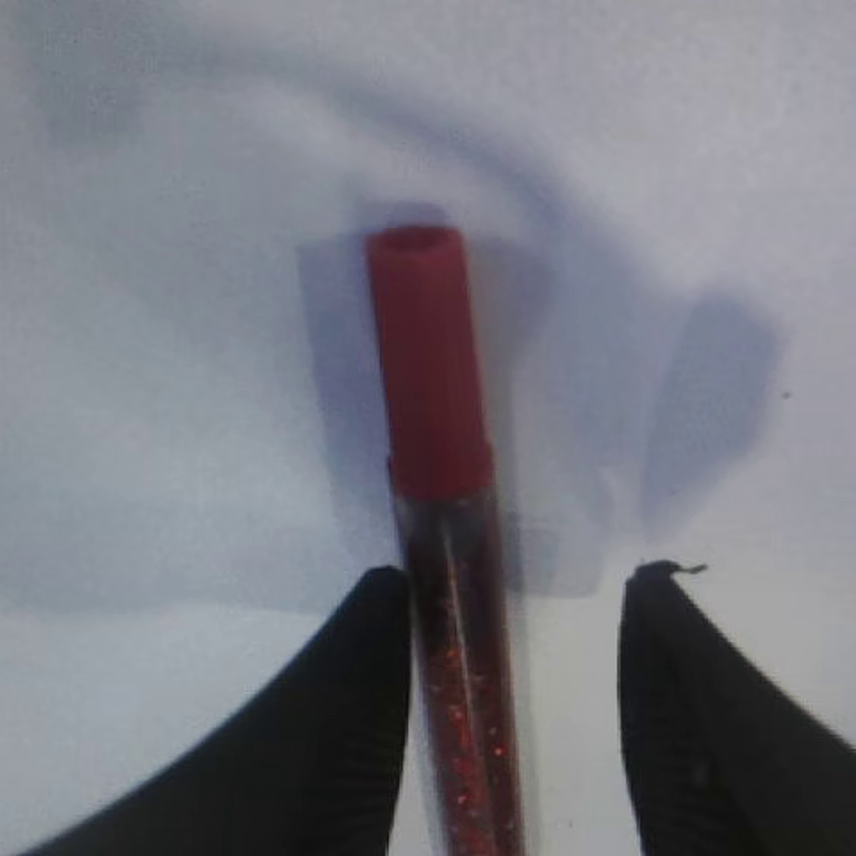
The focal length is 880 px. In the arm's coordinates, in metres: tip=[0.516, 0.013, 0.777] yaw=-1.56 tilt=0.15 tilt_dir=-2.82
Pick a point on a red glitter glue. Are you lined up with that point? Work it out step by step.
Red glitter glue: pixel (439, 534)
Going straight down, the gripper lands at: (516, 609)
Error right in the image ≈ -0.010 m
Error up in the image ≈ 0.016 m
Image right, in the arm's axes = (cos(yaw), sin(yaw)) = (cos(-1.56), sin(-1.56)) = (0.011, -1.000)
Image up, in the arm's axes = (-sin(yaw), cos(yaw)) = (1.000, 0.011)
Move = error right · image right + error up · image up = -0.010 · (0.011, -1.000) + 0.016 · (1.000, 0.011) = (0.016, 0.010) m
New position = tip + move = (0.516, 0.013) + (0.016, 0.010) = (0.532, 0.023) m
Length of the move = √(0.016² + 0.010²) = 0.019 m
Lined up (within 0.02 m)? 0.019 < 0.02, so yes
